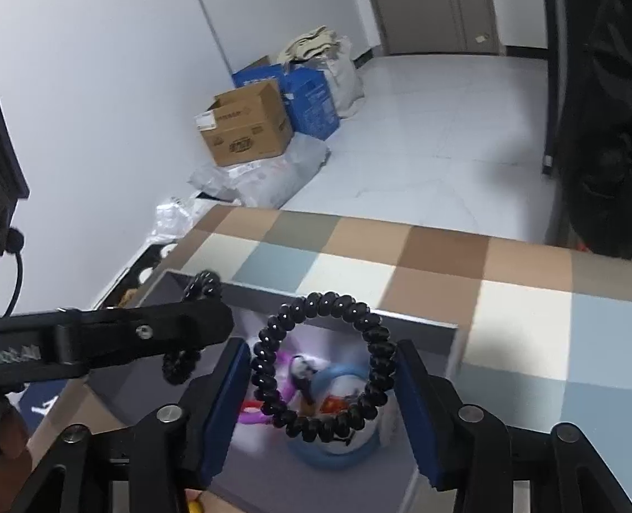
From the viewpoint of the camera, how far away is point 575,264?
0.184 metres

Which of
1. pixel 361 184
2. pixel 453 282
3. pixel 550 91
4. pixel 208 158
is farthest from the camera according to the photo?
pixel 208 158

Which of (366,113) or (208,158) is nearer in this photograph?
(208,158)

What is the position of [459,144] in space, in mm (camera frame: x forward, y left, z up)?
(1083, -502, 395)

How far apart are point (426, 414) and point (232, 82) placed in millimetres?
1378

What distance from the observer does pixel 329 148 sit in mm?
1283

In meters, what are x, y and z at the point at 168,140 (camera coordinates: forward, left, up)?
(1.030, 0.496, 0.390)

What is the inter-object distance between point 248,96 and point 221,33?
1.216ft

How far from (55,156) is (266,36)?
1037mm

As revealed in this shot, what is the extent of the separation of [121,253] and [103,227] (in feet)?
0.351

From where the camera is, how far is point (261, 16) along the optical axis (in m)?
1.233

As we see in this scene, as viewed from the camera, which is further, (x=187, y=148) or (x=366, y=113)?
(x=366, y=113)

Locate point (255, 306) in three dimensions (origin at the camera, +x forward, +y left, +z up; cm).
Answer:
(18.7, 3.3, -2.8)

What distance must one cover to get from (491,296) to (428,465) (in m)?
0.159

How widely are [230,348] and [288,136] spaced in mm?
1105

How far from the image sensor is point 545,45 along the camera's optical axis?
4.819 feet

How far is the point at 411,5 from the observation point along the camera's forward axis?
5.731ft

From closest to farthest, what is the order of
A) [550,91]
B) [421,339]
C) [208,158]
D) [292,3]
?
1. [421,339]
2. [550,91]
3. [208,158]
4. [292,3]

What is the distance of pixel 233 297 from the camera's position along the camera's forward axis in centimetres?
19.2

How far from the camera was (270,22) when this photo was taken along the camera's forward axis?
1.284 meters

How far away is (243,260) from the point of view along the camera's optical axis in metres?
0.291

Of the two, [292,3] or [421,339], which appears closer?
[421,339]

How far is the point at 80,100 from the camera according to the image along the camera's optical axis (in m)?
0.736
